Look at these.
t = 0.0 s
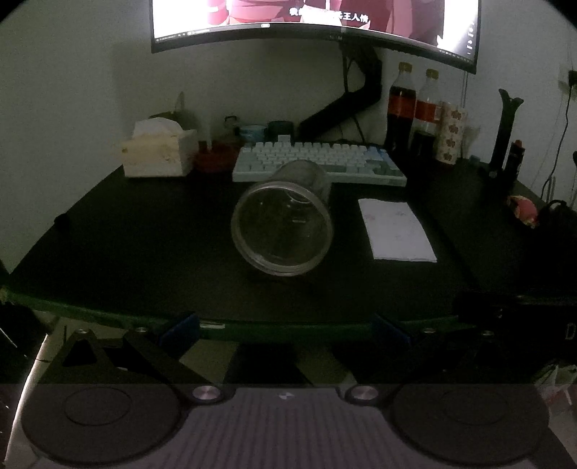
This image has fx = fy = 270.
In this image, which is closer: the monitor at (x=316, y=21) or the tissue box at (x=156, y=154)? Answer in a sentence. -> Of the monitor at (x=316, y=21) and the tissue box at (x=156, y=154), the shallower in depth is the monitor.
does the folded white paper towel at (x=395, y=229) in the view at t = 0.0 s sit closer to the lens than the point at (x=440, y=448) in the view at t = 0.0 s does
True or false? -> false
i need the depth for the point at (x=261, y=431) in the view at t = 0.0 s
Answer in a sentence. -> As far as I can tell, the point at (x=261, y=431) in the view at t = 0.0 s is 46 mm from the camera.
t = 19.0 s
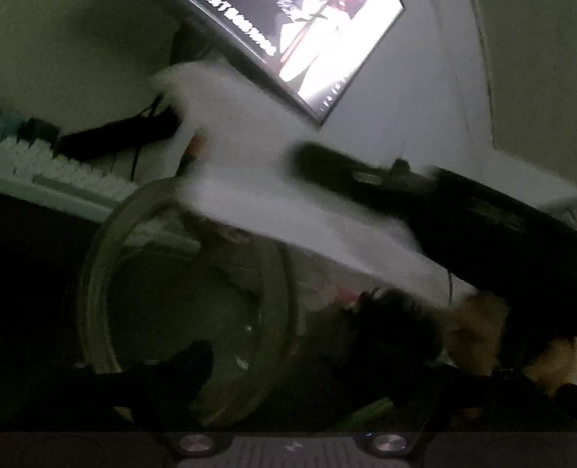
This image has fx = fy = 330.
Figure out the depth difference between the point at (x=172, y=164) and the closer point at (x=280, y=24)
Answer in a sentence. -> The point at (x=172, y=164) is more remote from the camera than the point at (x=280, y=24) by 247 mm.
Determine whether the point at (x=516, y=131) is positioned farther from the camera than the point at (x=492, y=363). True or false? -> true
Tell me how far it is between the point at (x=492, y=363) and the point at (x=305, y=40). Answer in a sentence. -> The actual distance between the point at (x=492, y=363) and the point at (x=305, y=40) is close to 493 mm.
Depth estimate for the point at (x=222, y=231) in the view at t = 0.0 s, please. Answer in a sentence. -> Looking through the camera, the point at (x=222, y=231) in the view at t = 0.0 s is about 330 mm away.
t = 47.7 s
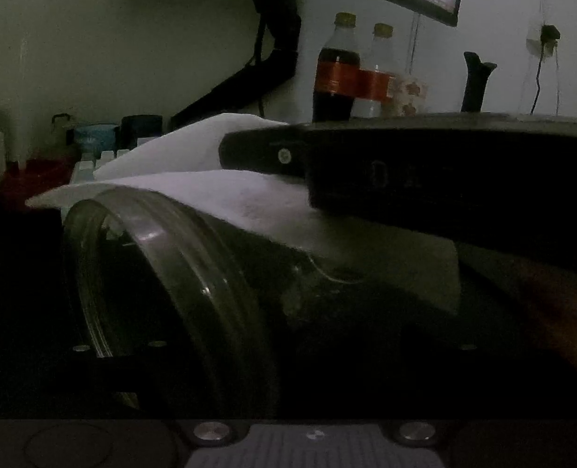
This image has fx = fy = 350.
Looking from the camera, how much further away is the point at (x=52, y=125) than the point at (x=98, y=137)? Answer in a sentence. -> The range offset of the point at (x=52, y=125) beyond the point at (x=98, y=137) is 63 mm.
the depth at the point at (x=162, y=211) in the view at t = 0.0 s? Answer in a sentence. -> From the lens, the point at (x=162, y=211) in the view at t = 0.0 s is about 369 mm away.
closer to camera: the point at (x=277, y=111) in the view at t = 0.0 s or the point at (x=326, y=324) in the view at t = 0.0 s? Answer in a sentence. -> Of the point at (x=326, y=324) in the view at t = 0.0 s and the point at (x=277, y=111) in the view at t = 0.0 s, the one nearer the lens is the point at (x=326, y=324) in the view at t = 0.0 s.
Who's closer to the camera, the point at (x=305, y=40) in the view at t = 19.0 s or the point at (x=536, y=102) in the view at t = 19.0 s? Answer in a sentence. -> Weighing the point at (x=305, y=40) in the view at t = 19.0 s against the point at (x=536, y=102) in the view at t = 19.0 s for camera distance, the nearer is the point at (x=305, y=40) in the view at t = 19.0 s.
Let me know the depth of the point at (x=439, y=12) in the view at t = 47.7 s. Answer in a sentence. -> The camera sees the point at (x=439, y=12) in the view at t = 47.7 s at a depth of 372 mm.
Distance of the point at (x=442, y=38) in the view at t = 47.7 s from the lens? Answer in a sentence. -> From the lens, the point at (x=442, y=38) in the view at t = 47.7 s is about 683 mm away.
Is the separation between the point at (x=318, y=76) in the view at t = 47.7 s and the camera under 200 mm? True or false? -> false
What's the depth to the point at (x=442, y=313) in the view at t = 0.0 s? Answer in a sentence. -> Looking through the camera, the point at (x=442, y=313) in the view at t = 0.0 s is about 229 mm away.
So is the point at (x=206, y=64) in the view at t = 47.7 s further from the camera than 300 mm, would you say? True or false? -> true
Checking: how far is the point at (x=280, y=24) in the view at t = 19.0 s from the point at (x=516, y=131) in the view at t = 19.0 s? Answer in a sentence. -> The distance separating the point at (x=280, y=24) in the view at t = 19.0 s and the point at (x=516, y=131) in the view at t = 19.0 s is roughly 1998 mm.
